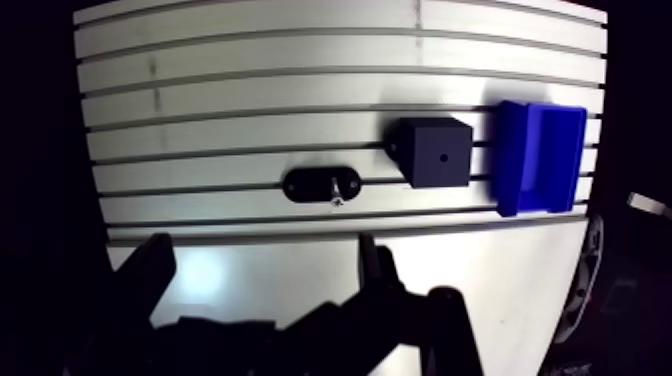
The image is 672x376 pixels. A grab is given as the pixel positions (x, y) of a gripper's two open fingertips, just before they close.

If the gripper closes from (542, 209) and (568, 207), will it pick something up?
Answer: No

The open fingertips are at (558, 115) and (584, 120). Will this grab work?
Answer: No

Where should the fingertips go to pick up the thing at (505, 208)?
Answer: [[548, 118], [551, 90]]

